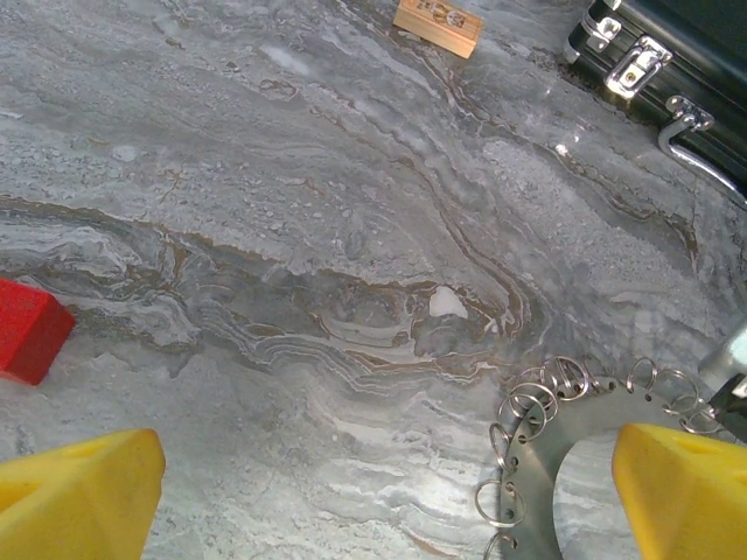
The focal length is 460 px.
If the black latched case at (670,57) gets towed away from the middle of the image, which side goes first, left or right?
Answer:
Right.
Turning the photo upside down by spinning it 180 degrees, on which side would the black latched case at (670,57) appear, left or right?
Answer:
Left.
